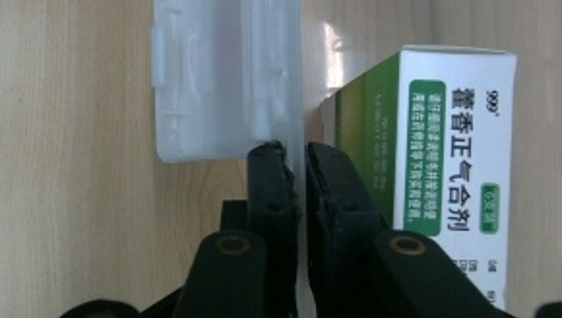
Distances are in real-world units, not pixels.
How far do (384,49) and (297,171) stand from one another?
0.123 m

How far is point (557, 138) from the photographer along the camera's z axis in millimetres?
202

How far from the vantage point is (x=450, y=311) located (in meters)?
0.058

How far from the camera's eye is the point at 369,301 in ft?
0.246

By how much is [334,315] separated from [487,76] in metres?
0.067

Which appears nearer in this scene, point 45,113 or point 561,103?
point 45,113

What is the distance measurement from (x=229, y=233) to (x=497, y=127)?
7.0cm

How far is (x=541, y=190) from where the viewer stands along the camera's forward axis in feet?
0.660

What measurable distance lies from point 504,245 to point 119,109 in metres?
0.155

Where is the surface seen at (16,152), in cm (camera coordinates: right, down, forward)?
(-11.8, -0.3, 17.9)

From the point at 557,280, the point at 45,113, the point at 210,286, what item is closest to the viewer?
the point at 210,286

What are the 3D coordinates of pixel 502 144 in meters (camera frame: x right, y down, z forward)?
(0.053, -0.004, 0.104)

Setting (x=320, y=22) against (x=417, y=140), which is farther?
(x=320, y=22)

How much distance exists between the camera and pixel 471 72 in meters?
0.102

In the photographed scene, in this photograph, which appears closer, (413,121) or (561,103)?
(413,121)

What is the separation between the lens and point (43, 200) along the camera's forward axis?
7.11 inches

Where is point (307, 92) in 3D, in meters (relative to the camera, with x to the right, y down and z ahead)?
(0.012, -0.030, 0.192)

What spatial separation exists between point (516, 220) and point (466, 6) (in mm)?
101

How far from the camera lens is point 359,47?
194 mm

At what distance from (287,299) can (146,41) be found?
0.477 ft

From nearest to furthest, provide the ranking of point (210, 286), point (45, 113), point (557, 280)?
point (210, 286) → point (45, 113) → point (557, 280)

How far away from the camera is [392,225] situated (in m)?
0.104

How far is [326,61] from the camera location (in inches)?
7.58
